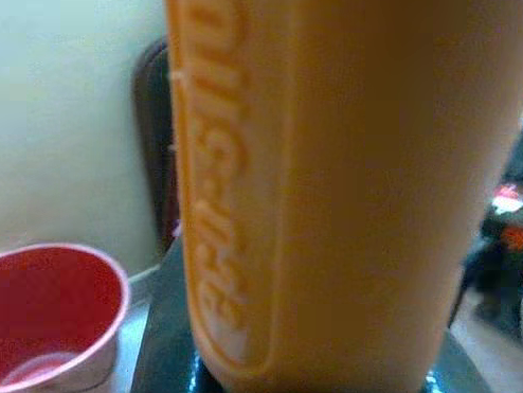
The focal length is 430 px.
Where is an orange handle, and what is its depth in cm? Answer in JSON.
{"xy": [336, 141], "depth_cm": 4.6}
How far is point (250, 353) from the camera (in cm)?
6.2
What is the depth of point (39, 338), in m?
0.82
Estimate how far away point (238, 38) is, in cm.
4.7
